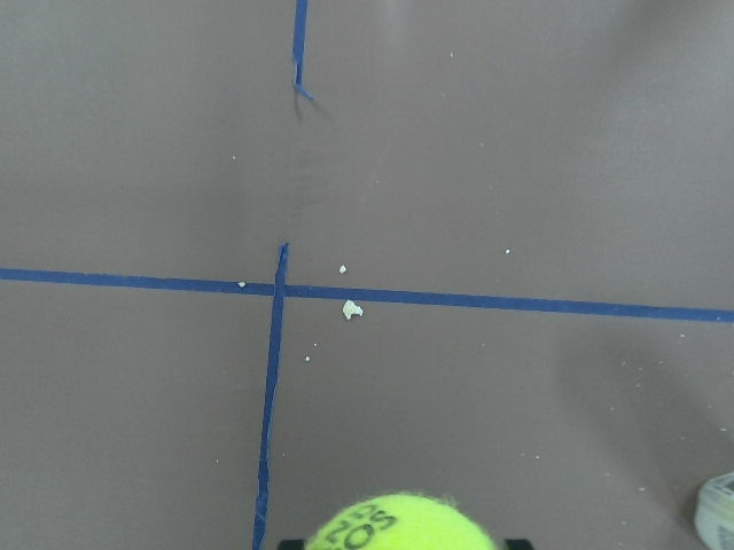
In the actual world, the tube at pixel (716, 516) is how far from pixel (293, 481), in inches?
12.2
distance from camera to the tube at pixel (716, 516), in inches?
14.7
If I drew a straight line from pixel (36, 34) to pixel (631, 96), how long would it be, in inches?
20.8
In this photo, does pixel (543, 272) lie less than 30 in from the point the shot was taken from? Yes or no?
yes
Where along the depth axis is pixel (577, 371), counting from the camera, in inches?
16.7
